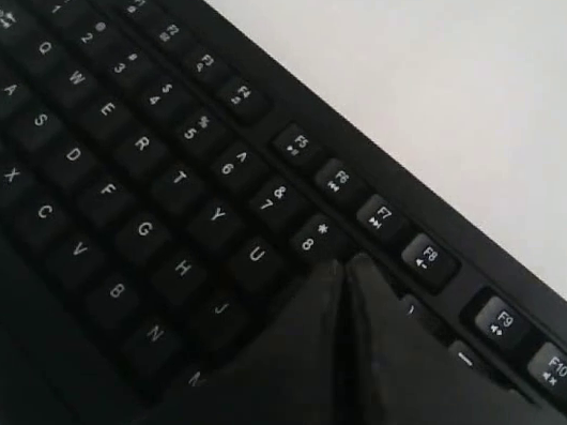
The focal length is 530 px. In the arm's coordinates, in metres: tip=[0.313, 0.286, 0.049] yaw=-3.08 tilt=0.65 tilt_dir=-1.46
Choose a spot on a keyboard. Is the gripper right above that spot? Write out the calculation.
Keyboard: at (135, 156)
Spot straight below the gripper: (343, 327)
Offset right in the image ≈ -0.072 m
Offset up in the image ≈ 0.056 m
Image right, in the arm's axes = (cos(yaw), sin(yaw)) = (cos(-3.08), sin(-3.08)) = (-0.998, -0.062)
Image up, in the arm's axes = (-sin(yaw), cos(yaw)) = (0.062, -0.998)
Move = offset right × image right + offset up × image up = -0.072 × (-0.998, -0.062) + 0.056 × (0.062, -0.998) = (0.075, -0.051) m
Goal = tip + move = (0.313, 0.286) + (0.075, -0.051) = (0.388, 0.235) m
Length of the move = √(0.075² + (-0.051)²) = 0.091 m
Lined up (within 0.02 m)? 0.091 ≥ 0.02, so no
